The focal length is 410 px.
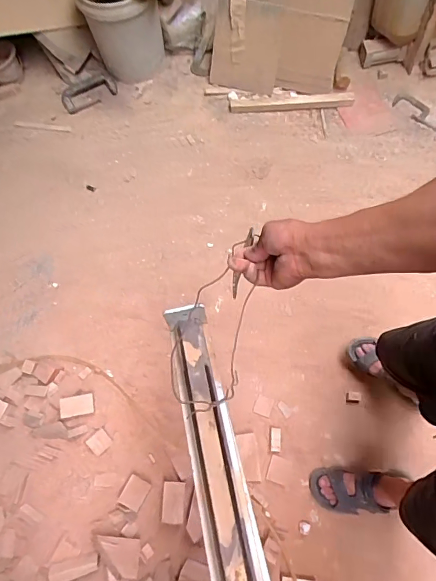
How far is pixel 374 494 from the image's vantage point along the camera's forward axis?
3.624 ft

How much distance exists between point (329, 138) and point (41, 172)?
1122 mm

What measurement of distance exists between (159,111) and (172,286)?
73.3 centimetres

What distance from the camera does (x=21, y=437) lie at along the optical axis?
1172mm

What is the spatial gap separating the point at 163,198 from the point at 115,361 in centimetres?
62.4

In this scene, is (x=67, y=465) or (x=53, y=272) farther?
(x=53, y=272)

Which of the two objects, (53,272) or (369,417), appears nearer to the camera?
(369,417)

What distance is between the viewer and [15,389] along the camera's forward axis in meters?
1.26

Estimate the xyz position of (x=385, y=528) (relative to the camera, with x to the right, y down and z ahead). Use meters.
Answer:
(0.457, 0.650, 1.132)

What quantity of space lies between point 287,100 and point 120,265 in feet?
3.03

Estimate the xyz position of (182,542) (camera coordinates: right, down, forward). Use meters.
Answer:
(-0.091, 0.649, 1.067)

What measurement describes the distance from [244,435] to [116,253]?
0.74 meters

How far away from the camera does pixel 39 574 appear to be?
993 millimetres

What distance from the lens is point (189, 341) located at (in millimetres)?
608

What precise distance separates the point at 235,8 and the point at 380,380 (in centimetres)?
136.5

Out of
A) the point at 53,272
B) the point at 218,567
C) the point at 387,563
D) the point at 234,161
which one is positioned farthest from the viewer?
the point at 234,161

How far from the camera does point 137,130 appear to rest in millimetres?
1619

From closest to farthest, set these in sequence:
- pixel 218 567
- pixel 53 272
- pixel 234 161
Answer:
pixel 218 567, pixel 53 272, pixel 234 161

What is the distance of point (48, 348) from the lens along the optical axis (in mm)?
1311

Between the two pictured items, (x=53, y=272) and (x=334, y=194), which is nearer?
(x=53, y=272)

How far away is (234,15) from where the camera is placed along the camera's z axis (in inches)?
58.60

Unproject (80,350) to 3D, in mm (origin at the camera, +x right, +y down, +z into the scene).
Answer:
(-436, 191, 1320)

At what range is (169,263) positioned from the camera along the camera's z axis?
1.41 m
